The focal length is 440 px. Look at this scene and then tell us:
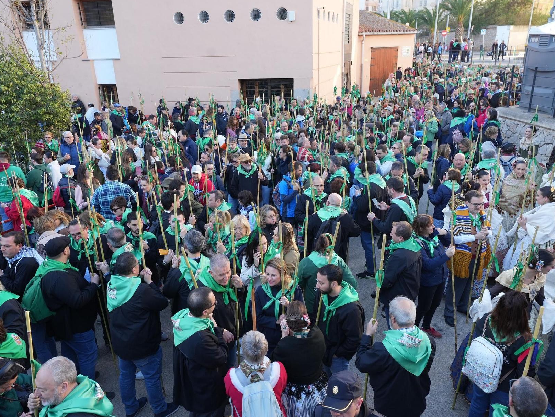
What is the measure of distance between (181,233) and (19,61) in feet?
26.8

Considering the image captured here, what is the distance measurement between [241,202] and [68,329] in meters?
2.87

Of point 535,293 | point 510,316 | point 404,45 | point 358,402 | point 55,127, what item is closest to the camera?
point 358,402

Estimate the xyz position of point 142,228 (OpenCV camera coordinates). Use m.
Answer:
(-1.82, 0.28, 5.88)

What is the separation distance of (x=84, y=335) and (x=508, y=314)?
408 cm

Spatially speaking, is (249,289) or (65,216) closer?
(249,289)

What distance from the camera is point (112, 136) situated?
41.4ft

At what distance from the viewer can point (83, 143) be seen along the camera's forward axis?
30.0 feet

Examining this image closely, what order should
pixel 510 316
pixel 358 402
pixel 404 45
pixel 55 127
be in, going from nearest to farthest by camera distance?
pixel 358 402 < pixel 510 316 < pixel 55 127 < pixel 404 45

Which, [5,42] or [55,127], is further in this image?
[5,42]

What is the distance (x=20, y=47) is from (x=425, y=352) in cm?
1341

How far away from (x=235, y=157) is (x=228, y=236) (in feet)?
10.7

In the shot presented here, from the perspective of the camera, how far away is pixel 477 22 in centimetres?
5238

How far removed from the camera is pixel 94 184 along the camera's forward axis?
782cm

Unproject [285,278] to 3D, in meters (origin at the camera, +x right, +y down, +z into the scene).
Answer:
(0.08, 0.67, 4.13)

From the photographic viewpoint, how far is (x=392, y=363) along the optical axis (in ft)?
10.6

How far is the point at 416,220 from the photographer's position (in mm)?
4855

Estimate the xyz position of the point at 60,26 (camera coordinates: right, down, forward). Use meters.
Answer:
(-9.26, -7.74, 18.77)

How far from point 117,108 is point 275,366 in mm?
12817

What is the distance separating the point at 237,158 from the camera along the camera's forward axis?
7.83 metres

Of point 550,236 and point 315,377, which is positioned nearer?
point 315,377

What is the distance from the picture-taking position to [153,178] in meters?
7.79

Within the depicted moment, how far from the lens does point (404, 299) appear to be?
327 centimetres
